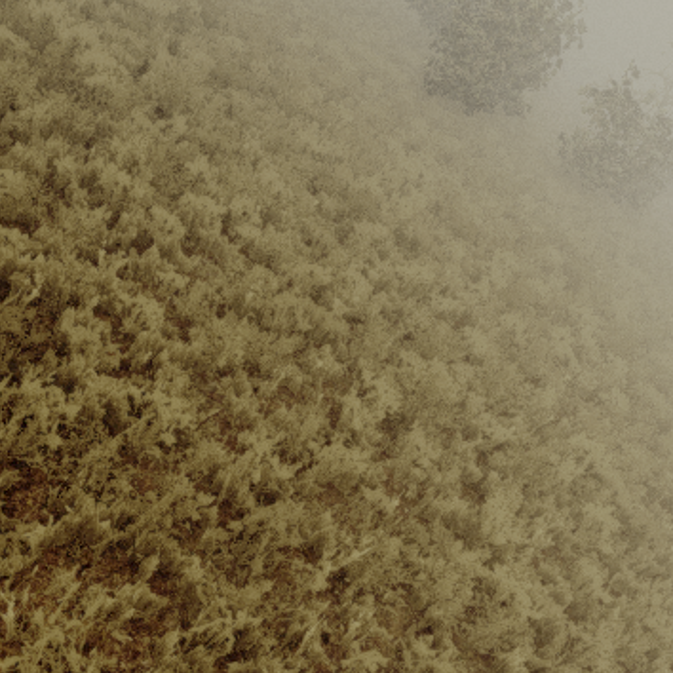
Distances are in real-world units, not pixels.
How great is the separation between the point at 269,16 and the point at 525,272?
874cm

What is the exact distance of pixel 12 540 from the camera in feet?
14.3

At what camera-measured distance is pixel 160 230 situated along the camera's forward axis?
7.46 m

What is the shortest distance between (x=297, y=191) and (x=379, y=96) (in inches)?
269

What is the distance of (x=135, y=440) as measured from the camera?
17.7 ft

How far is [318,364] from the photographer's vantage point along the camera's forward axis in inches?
269

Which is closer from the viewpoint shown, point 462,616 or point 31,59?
point 462,616

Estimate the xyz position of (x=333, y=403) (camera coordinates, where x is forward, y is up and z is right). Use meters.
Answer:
(6.95, -0.70, 0.01)

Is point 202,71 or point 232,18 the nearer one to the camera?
point 202,71

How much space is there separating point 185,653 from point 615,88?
18863 mm

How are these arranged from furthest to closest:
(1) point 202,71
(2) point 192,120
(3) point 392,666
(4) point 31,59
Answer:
(1) point 202,71, (2) point 192,120, (4) point 31,59, (3) point 392,666

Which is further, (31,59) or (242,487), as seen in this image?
(31,59)

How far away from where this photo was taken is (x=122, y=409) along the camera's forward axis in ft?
17.3

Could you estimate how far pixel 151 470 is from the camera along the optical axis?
17.7 ft

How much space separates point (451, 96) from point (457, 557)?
14.4 metres

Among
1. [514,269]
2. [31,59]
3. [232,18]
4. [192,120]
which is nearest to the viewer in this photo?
[31,59]

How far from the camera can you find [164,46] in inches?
401

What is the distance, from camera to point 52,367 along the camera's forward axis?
520cm

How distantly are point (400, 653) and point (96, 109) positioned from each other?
7.33 meters

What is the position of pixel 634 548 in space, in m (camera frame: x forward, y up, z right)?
(7.68, -2.63, 3.78)

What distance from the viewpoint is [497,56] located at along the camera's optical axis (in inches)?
595

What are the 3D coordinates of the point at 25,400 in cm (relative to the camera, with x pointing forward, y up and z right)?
(473, -41, -219)

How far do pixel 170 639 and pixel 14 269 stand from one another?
3454mm
